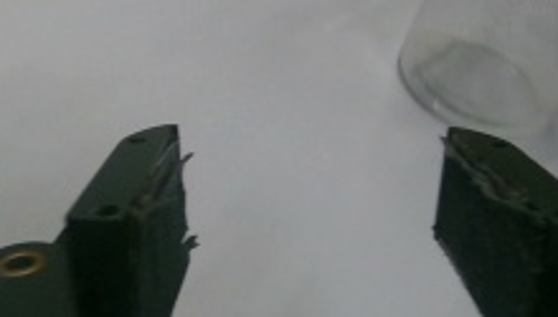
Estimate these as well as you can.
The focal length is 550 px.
The distance from the camera to the point at [49, 201] is 0.183 meters.
The distance from the camera to the point at [242, 16] is 0.274 meters.
The distance from the camera to the point at [366, 196] is 0.212 meters.
The distance from the camera to the point at [196, 305] is 0.169 meters.
The distance from the camera to the point at [143, 39] is 0.248 meters.
The distance from the camera to the point at [249, 252] is 0.186 meters.
The camera is separated from the point at [429, 110] by 0.252 meters.
